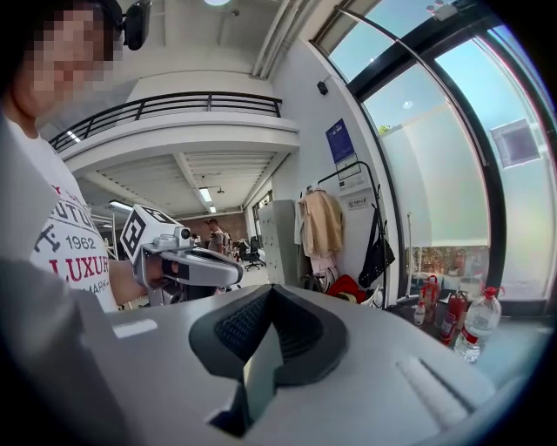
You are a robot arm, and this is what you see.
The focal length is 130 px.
Which one is deeper in the image, the beige coat at (322, 222) or the point at (280, 244)?
=> the point at (280, 244)
Guess how far the spot at (273, 173) is from the lens.
=> 3.2 m
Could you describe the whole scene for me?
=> A fisheye view shows a bright, high-ceilinged room with an upper level behind a dark railing. On the left, a person in a white printed T-shirt is by a handheld device with a black-and-white marker on it, while another person is visible further back. On the right, clothes hang on a rack near tall windows, with fire extinguishers and a large clear bottle below.
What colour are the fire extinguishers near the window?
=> They are red.
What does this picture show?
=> It shows a wide-angle view across a pale surface in an indoor workspace, with a black gripper in the foreground, a person on the left and tall windows on the right.
From the viewpoint of this shot, is the bag at (379, 253) under 0.63 m away? Write 1 for yes and 0 for no.
=> 0
